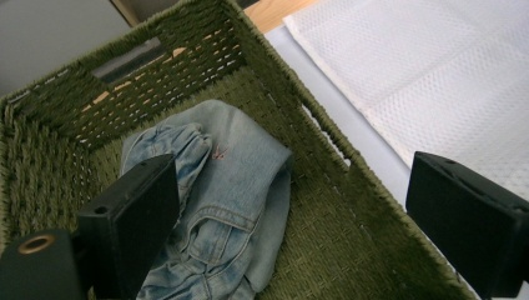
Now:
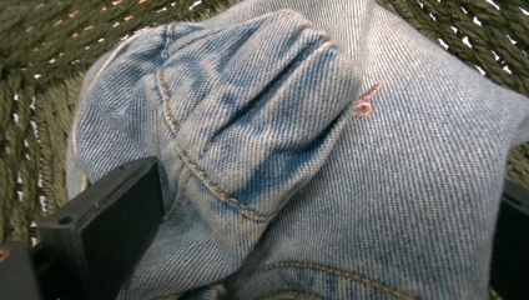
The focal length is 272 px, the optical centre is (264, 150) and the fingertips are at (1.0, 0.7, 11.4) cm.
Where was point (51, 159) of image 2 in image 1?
[100, 187]
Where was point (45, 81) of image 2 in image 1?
[93, 147]
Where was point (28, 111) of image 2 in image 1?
[87, 164]
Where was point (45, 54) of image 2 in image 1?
[95, 133]
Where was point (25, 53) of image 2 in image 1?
[86, 133]
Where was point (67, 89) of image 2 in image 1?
[105, 150]
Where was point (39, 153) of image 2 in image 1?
[94, 184]
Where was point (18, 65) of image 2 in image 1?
[81, 140]
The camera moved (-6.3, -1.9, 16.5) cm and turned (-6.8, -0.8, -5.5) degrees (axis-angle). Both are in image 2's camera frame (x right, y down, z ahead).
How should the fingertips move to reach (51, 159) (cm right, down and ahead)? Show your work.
Same point in image 1: (100, 187)
Lens distortion: small
Corrected for the turn = (100, 187) rotated by (6.8, 0.8, 5.5) degrees = (105, 139)
Shift in x = 105 − 51 = 54 px
Pixels from centre = 105 − 264 = -159 px
Depth = (focal length × move right − pixels from centre × move ahead) / shift = (272 × (-6.3) − (-159) × 16.5) / 54 = (-1713.6 − (-2623.5)) / 54 = 909.9 / 54 = 16.8 cm
Right of the camera ≈ -13.3 cm
Down from the camera ≈ 0.6 cm
From the fingertips = (right, down, depth) − fingertips = (-13.3, 0.6, 16.8) − (1.0, 0.7, 11.4) = (-14.3, -0.1, 5.4) cm
Would the fingertips close on that exact spot? no
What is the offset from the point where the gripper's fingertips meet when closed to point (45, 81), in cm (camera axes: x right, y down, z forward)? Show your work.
Same point in image 1: (93, 147)
Lens distortion: small
Corrected for the turn = (93, 147) rotated by (6.8, 0.8, 5.5) degrees = (99, 98)
Shift in x = 99 − 45 = 54 px
Pixels from centre = 99 − 264 = -165 px
Depth = (focal length × move right − pixels from centre × move ahead) / shift = (272 × (-6.3) − (-165) × 16.5) / 54 = (-1713.6 − (-2722.5)) / 54 = 1008.9 / 54 = 18.7 cm
Right of the camera ≈ -15.3 cm
Down from the camera ≈ -4.8 cm
From the fingertips = (right, down, depth) − fingertips = (-15.3, -4.8, 18.7) − (1.0, 0.7, 11.4) = (-16.3, -5.5, 7.3) cm
Would the fingertips close on that exact spot? no
